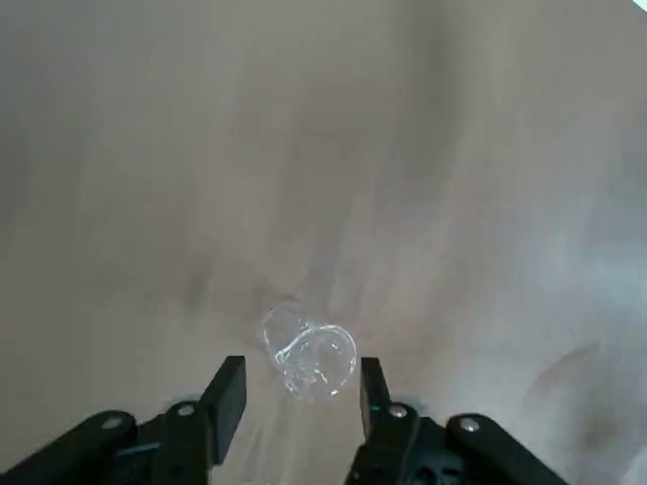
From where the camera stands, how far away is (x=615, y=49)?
379 millimetres

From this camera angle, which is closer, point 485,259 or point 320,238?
point 320,238

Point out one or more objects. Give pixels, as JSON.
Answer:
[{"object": "small clear glass tube", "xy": [308, 354]}]

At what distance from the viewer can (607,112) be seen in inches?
15.38

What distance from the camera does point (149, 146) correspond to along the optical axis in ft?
0.747

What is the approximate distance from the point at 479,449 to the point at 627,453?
61.9 cm

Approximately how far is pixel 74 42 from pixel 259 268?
0.163m

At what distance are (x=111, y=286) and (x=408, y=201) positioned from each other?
0.217 metres

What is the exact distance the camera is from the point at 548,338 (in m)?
0.416

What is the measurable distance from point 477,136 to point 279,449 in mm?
299

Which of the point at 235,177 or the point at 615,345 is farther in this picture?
the point at 615,345

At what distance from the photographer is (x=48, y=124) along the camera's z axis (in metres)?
0.206

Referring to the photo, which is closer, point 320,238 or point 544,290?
point 320,238

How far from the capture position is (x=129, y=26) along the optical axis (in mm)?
213

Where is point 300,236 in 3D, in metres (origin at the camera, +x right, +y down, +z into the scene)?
(-0.017, -0.008, 0.277)

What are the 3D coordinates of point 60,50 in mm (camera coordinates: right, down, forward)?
(-138, -103, 203)

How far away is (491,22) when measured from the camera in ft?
1.027

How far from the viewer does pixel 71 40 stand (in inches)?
8.03
